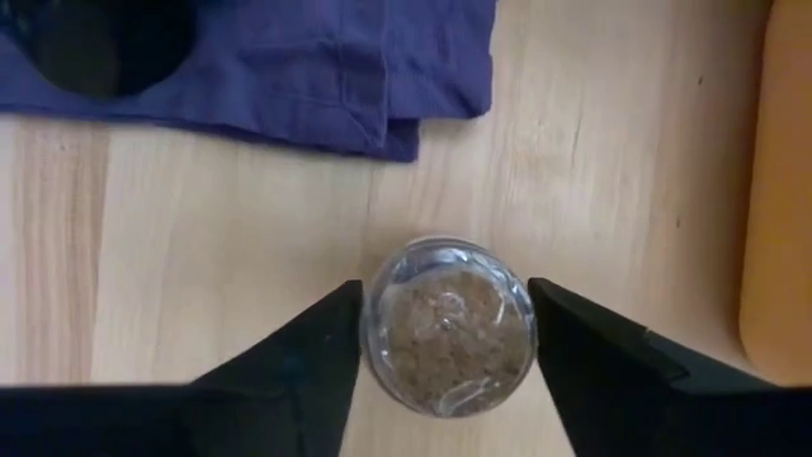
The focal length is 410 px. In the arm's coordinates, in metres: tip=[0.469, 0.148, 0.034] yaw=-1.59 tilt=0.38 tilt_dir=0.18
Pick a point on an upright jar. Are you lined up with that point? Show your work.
Upright jar: at (445, 326)
Spot straight below the gripper: (444, 299)
Error right in the picture ≈ 0.000 m
Error up in the picture ≈ -0.003 m
Picture right, in the arm's axes = (cos(yaw), sin(yaw)) = (cos(-1.59), sin(-1.59)) = (-0.019, -1.000)
Picture up, in the arm's axes = (-sin(yaw), cos(yaw)) = (1.000, -0.019)
Move = error right × picture right + error up × picture up = 0.000 × (-0.019, -1.000) + (-0.003) × (1.000, -0.019) = (-0.003, 0.000) m
Target = tip + move = (0.469, 0.148) + (-0.003, 0.000) = (0.466, 0.148) m
Distance to move = √((-0.003)² + 0.000²) = 0.003 m
Lined up (within 0.02 m)? 0.003 < 0.02, so yes
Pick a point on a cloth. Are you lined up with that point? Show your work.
Cloth: at (279, 64)
Spot straight below the gripper: (444, 299)
Error right in the picture ≈ -0.051 m
Error up in the picture ≈ 0.070 m
Picture right, in the arm's axes = (cos(yaw), sin(yaw)) = (cos(-1.59), sin(-1.59)) = (-0.019, -1.000)
Picture up, in the arm's axes = (-sin(yaw), cos(yaw)) = (1.000, -0.019)
Move = error right × picture right + error up × picture up = -0.051 × (-0.019, -1.000) + 0.070 × (1.000, -0.019) = (0.071, 0.050) m
Target = tip + move = (0.469, 0.148) + (0.071, 0.050) = (0.540, 0.198) m
Distance to move = √(0.071² + 0.050²) = 0.087 m
Lined up (within 0.02 m)? 0.087 ≥ 0.02, so no
